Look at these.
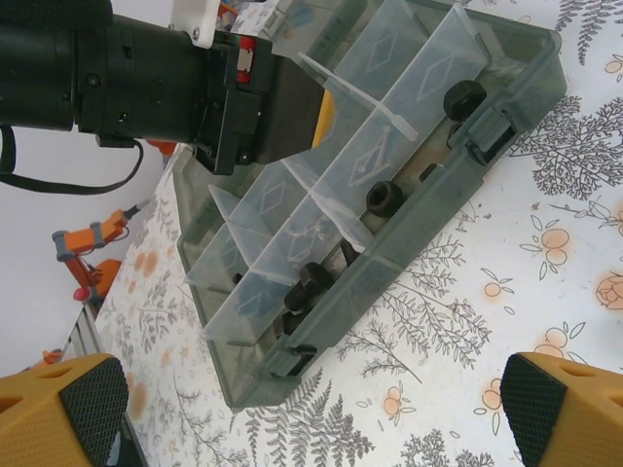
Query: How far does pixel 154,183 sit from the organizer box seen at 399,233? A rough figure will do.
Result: approx 58 cm
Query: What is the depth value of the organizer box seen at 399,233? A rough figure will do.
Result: Approximately 23 cm.
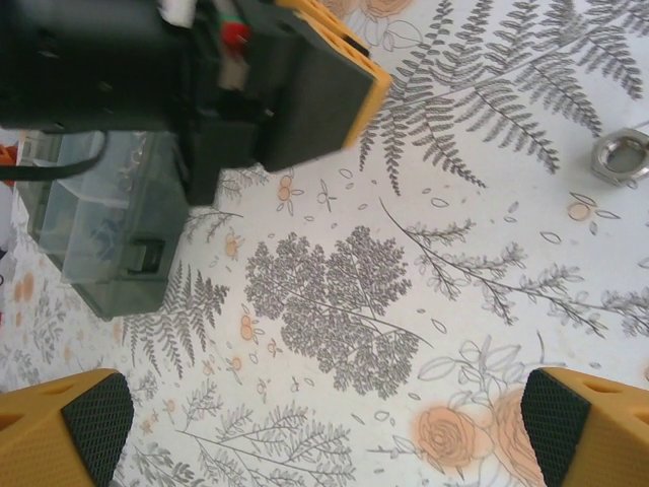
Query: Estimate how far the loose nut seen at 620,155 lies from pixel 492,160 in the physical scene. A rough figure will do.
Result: About 5 cm.
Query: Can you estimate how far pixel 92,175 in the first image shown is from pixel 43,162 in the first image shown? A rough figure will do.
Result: roughly 7 cm
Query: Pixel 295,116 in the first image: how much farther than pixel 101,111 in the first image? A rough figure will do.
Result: About 5 cm.
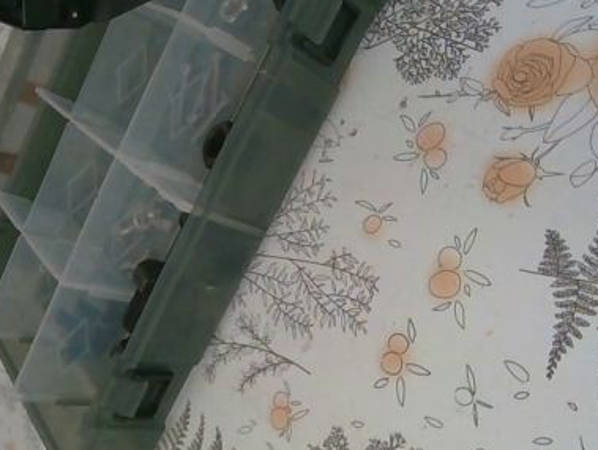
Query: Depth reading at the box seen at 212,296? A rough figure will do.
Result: 29 cm or so.
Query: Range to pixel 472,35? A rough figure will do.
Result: The depth is 26 cm.
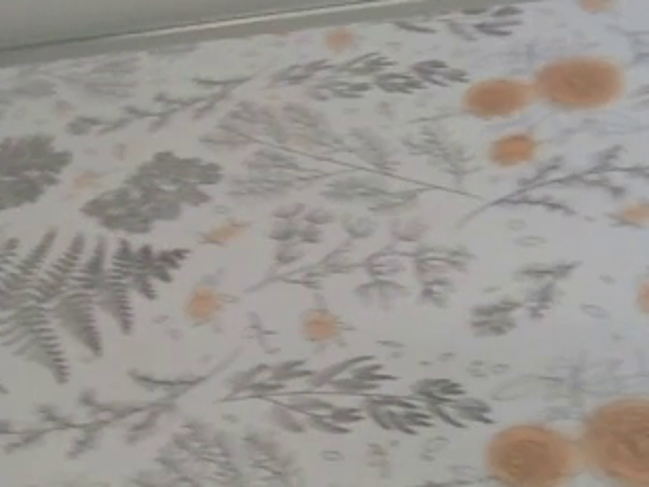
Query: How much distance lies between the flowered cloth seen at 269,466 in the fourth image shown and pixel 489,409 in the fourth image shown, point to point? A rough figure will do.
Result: Straight line: 9 cm.
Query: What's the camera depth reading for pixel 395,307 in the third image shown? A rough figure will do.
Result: Somewhere near 25 cm.
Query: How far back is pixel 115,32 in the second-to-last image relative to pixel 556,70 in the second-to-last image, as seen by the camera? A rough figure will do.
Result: Close to 11 cm.
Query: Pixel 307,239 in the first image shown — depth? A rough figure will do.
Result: Estimated at 29 cm.
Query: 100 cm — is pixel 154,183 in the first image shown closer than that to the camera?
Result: yep
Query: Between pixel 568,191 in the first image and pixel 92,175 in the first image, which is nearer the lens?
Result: Pixel 568,191 in the first image sits closer.
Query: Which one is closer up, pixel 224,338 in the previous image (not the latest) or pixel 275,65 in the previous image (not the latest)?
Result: Pixel 275,65 in the previous image (not the latest), it seems.
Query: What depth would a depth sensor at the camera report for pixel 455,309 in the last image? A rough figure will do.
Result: It's roughly 36 cm from the lens.
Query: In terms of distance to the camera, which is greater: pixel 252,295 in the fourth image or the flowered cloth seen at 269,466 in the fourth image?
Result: It would be pixel 252,295 in the fourth image.
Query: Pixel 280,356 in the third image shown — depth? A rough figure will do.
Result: Somewhere near 28 cm.
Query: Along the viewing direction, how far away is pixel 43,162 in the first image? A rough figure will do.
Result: Pixel 43,162 in the first image sits about 58 cm away.
